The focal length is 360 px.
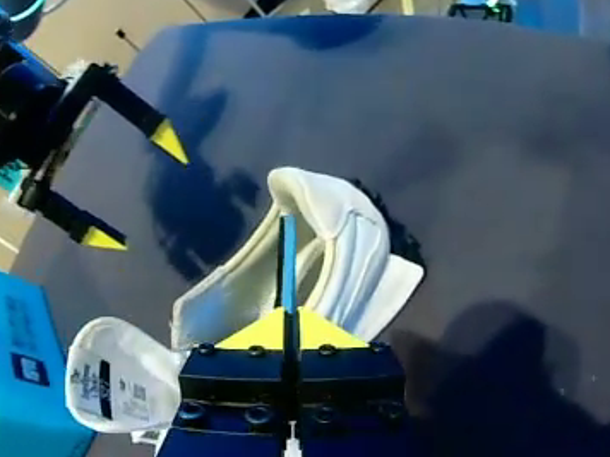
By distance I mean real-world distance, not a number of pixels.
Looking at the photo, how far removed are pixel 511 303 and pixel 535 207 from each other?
71 millimetres

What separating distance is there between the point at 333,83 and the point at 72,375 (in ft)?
1.198

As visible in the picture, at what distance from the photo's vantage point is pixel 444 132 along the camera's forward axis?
285mm

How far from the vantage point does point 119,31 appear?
159.8 cm

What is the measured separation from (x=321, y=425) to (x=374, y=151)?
0.905 feet

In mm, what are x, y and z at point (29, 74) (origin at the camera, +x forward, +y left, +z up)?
(162, 173, 88)

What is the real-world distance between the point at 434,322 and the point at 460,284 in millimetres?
32

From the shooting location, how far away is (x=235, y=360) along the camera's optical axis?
0.086 metres

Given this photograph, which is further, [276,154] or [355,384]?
[276,154]

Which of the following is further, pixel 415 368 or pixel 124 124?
pixel 124 124

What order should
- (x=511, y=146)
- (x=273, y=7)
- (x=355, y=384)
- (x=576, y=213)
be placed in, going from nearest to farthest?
(x=355, y=384), (x=576, y=213), (x=511, y=146), (x=273, y=7)

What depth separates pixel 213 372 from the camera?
0.079 metres

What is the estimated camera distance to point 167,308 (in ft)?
1.236

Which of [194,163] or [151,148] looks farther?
[151,148]

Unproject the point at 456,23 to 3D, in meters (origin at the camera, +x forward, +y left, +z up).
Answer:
(0.317, -0.166, 0.213)

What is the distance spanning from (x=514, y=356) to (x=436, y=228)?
114mm

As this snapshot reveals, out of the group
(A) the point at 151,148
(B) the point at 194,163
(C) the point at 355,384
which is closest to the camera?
(C) the point at 355,384

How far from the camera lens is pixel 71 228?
0.252 meters

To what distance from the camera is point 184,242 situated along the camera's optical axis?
1.324 feet

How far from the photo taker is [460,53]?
0.993 feet

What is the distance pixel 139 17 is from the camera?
1626mm

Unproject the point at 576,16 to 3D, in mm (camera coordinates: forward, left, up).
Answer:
(424, -495, 349)

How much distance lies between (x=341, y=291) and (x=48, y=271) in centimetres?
66.2
